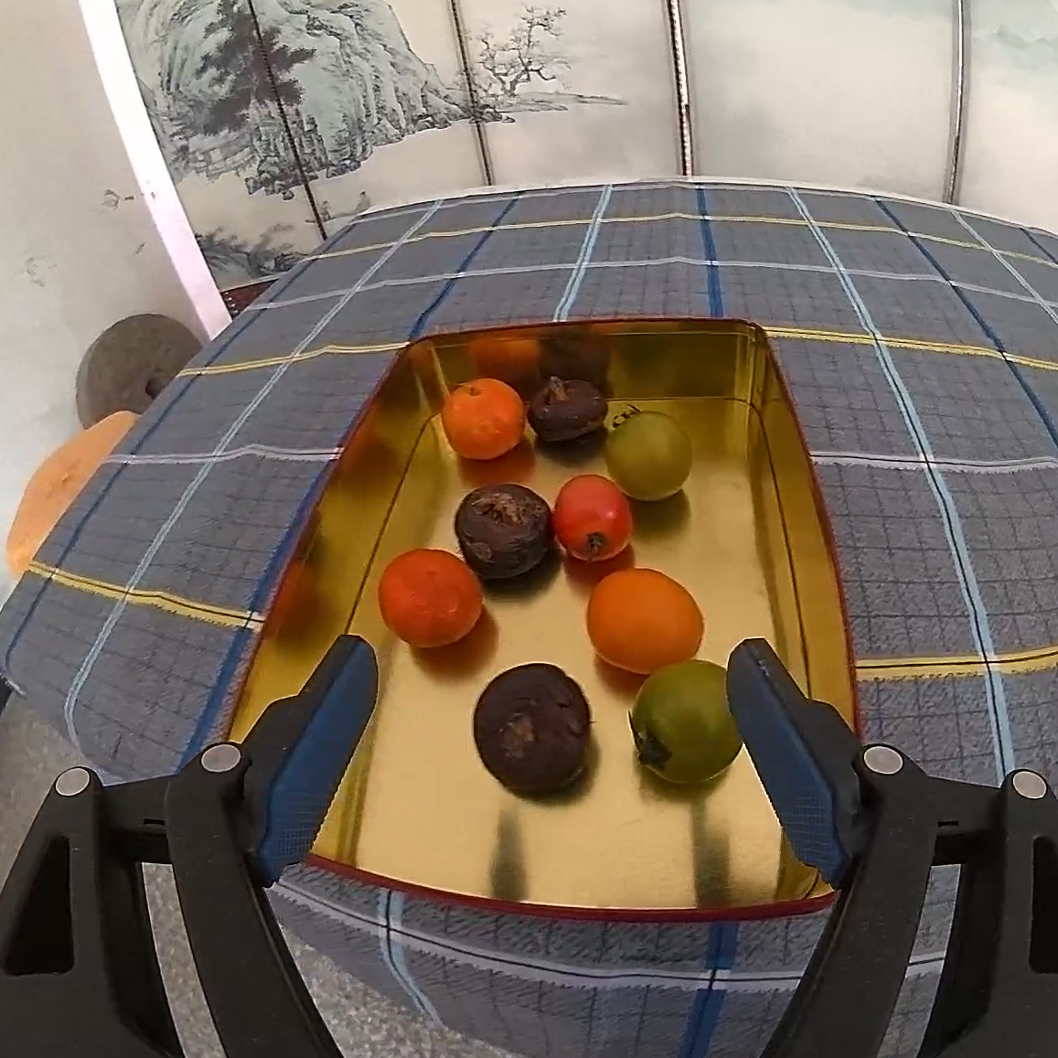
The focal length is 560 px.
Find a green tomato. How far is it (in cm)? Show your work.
Pixel: (650, 454)
Edge pixels: (648, 411), (648, 500)
Size in the image = 500 - 411 = 89 px
True size ≈ 3.7 cm
Depth = focal length · true size / size in the image = 560 · 3.7 / 89 = 23.3 cm
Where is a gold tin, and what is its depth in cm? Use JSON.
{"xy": [417, 817], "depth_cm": 16.3}
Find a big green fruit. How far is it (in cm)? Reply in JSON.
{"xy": [681, 721], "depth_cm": 14.4}
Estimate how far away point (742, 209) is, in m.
0.480
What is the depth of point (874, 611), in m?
0.186
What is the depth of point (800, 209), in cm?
47.4
